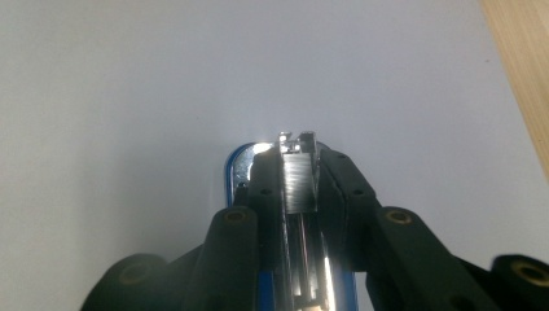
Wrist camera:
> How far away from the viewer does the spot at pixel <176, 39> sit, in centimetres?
It's about 16.1 centimetres away.
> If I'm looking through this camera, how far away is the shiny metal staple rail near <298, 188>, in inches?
I'd estimate 3.6 inches.
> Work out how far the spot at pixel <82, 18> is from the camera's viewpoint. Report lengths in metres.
0.157 metres or so.
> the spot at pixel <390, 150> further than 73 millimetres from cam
Yes
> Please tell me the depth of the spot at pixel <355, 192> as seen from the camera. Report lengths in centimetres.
Approximately 7.3 centimetres.
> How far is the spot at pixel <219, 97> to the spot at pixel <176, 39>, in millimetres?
About 44 millimetres, straight-line.
